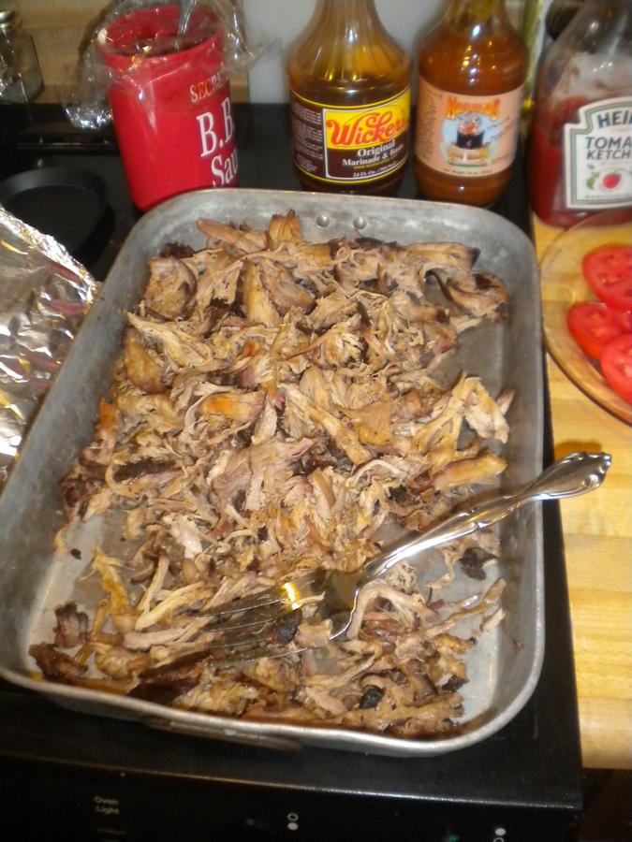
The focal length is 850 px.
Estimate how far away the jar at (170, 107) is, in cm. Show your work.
Endpoints: (158, 6), (187, 192)
Physical size ≈ 14.2 cm
Size in pixels = √((187 − 158)² + (192 − 6)²) = 188 px
Depth = focal length × physical size / size in pixels = 850 × 14.2 / 188 = 64.2 cm
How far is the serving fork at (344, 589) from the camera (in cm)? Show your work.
Endpoints: (215, 646), (607, 473)
Physical size ≈ 18.9 cm
Size in pixels = √((607 − 215)² + (646 − 473)²) = 428 px
Depth = focal length × physical size / size in pixels = 850 × 18.9 / 428 = 37.5 cm
